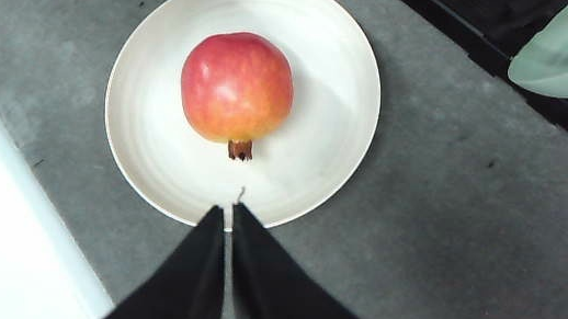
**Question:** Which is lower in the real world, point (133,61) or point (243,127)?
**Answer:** Point (133,61)

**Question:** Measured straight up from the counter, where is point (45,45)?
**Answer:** 0.0in

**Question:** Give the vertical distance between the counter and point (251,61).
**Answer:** 3.0in

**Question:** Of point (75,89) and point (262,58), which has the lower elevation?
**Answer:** Point (75,89)

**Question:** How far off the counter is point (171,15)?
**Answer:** 0.8in

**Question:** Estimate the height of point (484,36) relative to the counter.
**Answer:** 0.9in

